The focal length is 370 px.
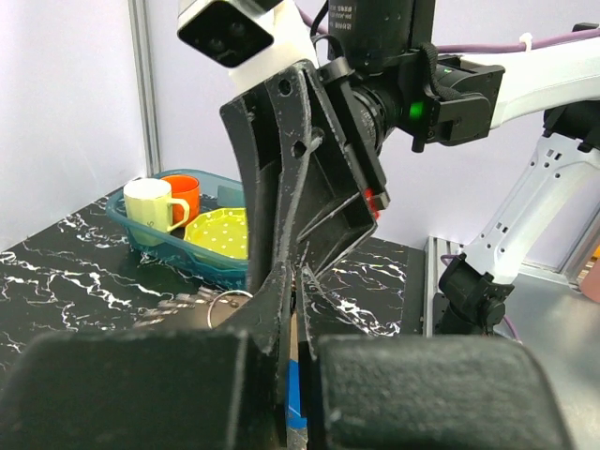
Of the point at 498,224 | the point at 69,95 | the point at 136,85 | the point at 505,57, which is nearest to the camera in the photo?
the point at 505,57

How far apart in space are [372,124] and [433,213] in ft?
2.119

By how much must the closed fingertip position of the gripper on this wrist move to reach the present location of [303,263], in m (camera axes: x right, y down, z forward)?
(0.003, -0.001, 0.044)

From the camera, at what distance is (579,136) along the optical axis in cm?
41.5

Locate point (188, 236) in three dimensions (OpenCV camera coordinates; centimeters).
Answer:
(-21.3, 1.6, 69.2)

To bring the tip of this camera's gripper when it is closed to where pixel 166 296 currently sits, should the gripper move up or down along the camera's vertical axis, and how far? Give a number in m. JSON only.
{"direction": "down", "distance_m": 0.093}

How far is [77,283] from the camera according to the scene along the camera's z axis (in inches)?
23.70

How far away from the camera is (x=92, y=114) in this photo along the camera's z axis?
0.761m

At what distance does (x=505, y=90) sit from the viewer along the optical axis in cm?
29.7

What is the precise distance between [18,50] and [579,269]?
1.131 metres

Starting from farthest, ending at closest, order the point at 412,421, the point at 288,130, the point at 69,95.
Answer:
the point at 69,95 > the point at 288,130 > the point at 412,421

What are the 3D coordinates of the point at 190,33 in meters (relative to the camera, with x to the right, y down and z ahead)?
(-0.060, -0.107, 0.198)

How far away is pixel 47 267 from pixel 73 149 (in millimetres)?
257

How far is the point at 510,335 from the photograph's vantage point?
0.610 meters

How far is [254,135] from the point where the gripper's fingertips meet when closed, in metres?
0.094

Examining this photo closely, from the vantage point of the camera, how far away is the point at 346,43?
0.243 metres

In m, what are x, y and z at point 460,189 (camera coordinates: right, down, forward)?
(0.344, -0.083, 0.786)

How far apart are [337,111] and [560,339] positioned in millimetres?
643

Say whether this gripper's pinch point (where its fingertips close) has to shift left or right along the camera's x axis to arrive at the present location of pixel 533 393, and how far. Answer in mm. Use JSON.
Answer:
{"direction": "right", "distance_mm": 22}

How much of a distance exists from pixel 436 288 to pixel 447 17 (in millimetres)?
494

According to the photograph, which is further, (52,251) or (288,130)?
(52,251)

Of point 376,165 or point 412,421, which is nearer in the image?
point 412,421

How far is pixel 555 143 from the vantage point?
436mm

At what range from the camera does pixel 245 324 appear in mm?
87

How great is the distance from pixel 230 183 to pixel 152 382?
78.9 centimetres

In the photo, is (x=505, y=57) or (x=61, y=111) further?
(x=61, y=111)

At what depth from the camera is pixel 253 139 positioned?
0.206m
